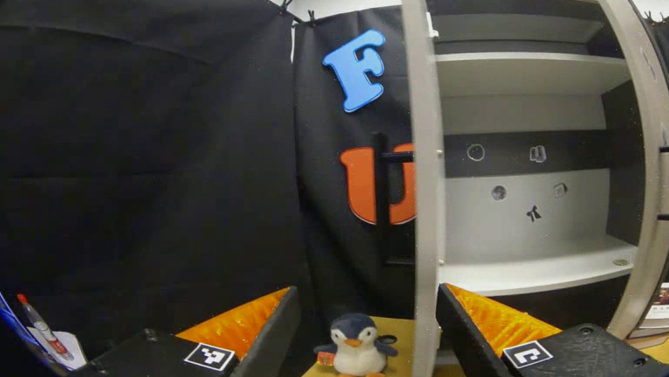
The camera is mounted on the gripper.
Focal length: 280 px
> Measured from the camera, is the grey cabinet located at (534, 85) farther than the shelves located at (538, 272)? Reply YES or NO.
YES
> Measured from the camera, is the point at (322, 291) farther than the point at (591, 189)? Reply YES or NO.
YES
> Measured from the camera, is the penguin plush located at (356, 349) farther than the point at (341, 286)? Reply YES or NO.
NO
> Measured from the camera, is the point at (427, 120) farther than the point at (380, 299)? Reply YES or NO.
NO
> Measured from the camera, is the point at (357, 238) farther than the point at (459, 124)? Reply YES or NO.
YES
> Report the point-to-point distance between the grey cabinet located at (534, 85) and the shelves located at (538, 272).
Looks like 445 mm.
